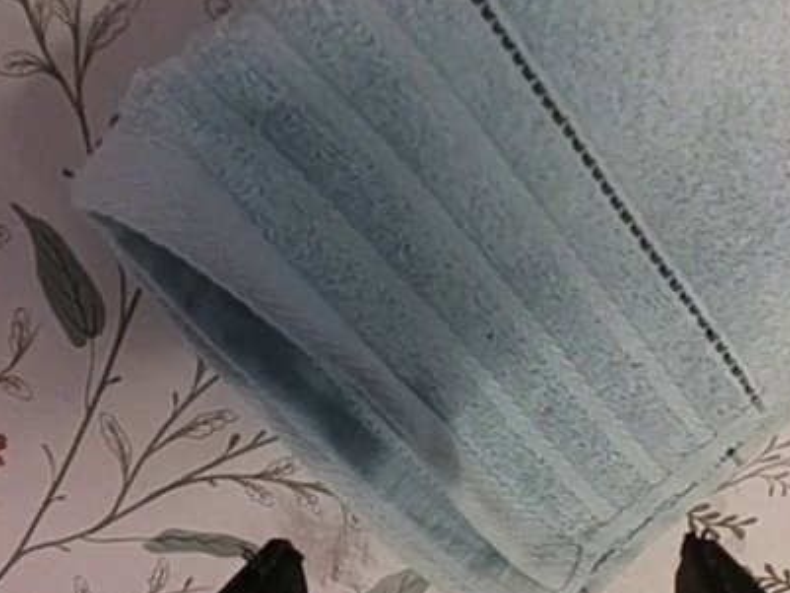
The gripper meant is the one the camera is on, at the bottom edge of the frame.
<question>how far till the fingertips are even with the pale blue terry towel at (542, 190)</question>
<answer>5.8cm.</answer>
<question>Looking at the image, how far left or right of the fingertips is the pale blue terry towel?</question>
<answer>Right by 1.0cm.</answer>
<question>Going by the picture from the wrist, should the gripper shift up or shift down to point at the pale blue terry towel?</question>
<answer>Up.</answer>
